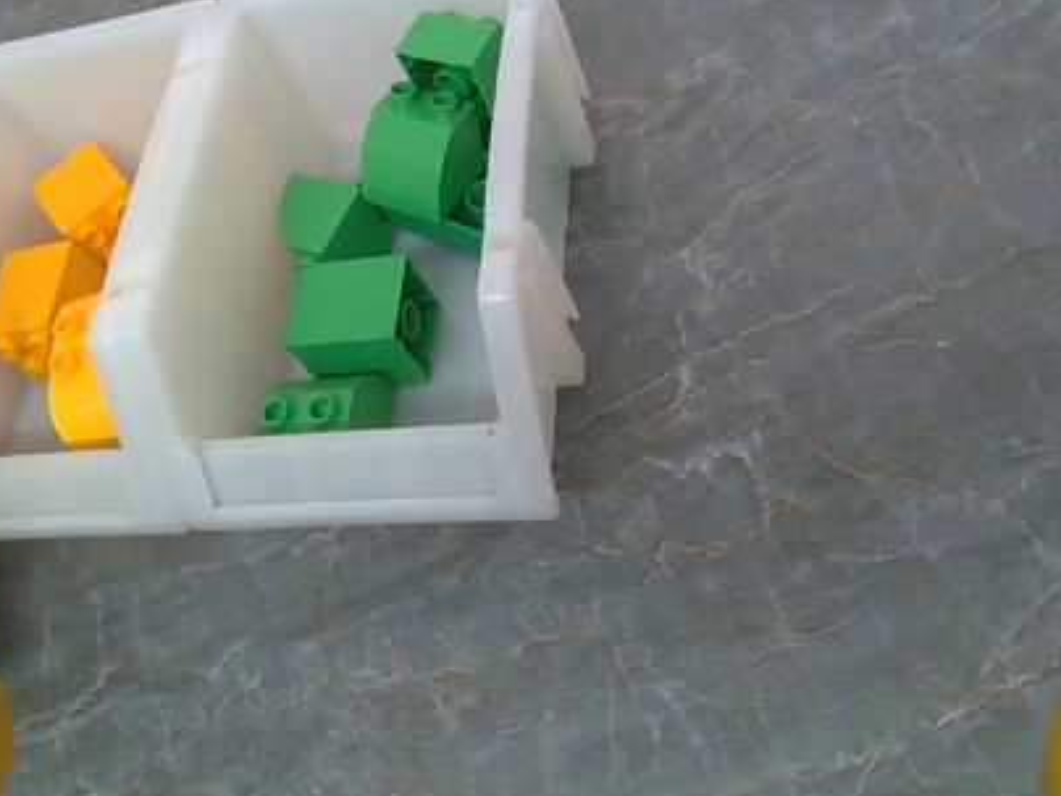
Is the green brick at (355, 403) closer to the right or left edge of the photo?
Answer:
left
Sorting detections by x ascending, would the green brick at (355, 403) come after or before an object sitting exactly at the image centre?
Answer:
before
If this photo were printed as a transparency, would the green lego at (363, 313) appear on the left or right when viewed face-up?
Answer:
left
